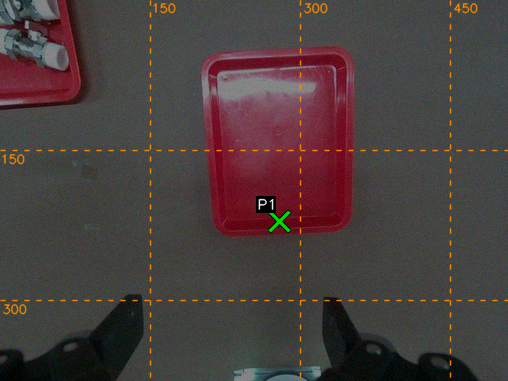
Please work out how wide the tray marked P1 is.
The tray marked P1: about 10.5 in.
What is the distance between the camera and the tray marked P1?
That's 23.9 in.
